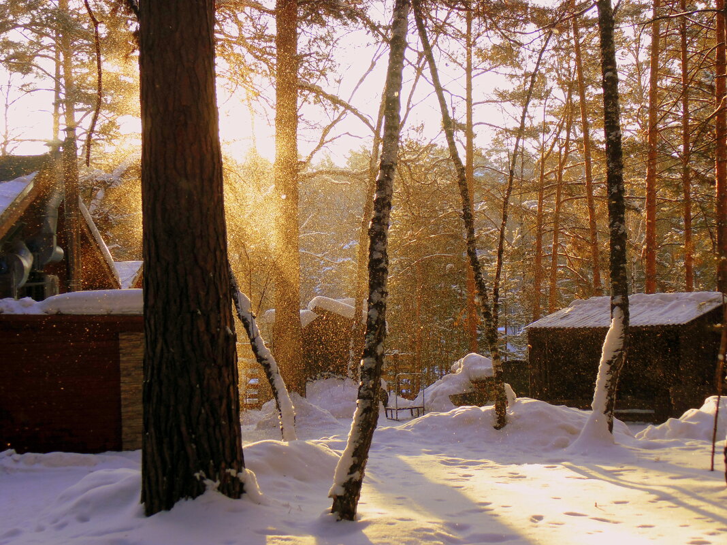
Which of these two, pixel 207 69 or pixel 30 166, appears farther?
pixel 30 166

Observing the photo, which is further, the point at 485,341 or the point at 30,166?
the point at 485,341

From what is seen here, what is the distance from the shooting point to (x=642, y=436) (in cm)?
930

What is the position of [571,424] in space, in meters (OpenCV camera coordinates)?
(3.68, 2.69, 9.46)

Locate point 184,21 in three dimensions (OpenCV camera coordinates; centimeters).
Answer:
(-138, -193, 410)

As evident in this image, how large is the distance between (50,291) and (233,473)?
29.5 feet

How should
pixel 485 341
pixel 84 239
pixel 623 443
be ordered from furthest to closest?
pixel 485 341 → pixel 84 239 → pixel 623 443

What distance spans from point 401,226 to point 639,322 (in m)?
13.9

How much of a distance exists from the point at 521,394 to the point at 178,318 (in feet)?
61.8

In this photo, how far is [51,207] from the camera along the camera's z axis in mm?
10203

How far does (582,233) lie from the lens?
23.3m

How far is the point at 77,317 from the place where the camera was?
30.1 feet

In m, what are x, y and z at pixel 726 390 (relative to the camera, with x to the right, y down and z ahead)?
(8.46, 2.76, 12.45)

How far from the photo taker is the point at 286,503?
4.50m

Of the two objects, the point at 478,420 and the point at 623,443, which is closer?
the point at 623,443

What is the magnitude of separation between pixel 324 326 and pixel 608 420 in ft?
41.9

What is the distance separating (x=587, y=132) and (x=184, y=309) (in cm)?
1901

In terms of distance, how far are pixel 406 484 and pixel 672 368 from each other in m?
10.1

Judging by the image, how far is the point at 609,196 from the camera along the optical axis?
8266 mm

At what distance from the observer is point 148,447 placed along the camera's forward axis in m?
3.97

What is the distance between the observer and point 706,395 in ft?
42.1

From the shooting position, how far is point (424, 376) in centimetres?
2992

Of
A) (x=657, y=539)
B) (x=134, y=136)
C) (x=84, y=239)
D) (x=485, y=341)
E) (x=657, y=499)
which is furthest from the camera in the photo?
(x=485, y=341)
